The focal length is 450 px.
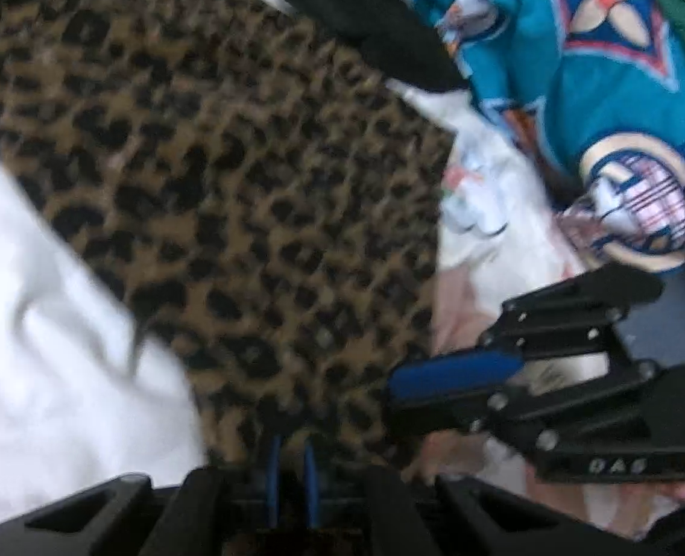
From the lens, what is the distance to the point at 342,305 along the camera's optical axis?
0.746ft

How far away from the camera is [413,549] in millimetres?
62

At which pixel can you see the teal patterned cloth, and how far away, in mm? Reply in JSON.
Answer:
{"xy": [596, 96], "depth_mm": 408}

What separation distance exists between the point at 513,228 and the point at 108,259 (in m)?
0.367

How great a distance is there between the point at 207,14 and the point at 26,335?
24.5 cm

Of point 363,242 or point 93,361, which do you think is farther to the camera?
point 363,242

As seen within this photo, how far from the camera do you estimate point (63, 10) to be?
0.587 feet

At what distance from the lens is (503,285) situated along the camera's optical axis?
353 millimetres

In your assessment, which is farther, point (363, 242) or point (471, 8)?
point (471, 8)

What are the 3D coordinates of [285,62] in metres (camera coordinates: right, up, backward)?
(-0.036, 0.154, -0.287)

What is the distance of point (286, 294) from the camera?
0.689 feet

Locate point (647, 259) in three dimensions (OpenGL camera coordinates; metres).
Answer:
(0.351, 0.033, -0.424)

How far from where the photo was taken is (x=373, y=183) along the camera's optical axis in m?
0.289

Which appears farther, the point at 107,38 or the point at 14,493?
the point at 107,38

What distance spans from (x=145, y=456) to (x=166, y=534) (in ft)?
0.298

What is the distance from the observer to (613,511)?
307 mm

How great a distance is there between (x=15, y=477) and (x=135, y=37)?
22.9cm

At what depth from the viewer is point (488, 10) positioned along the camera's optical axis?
1.471 ft
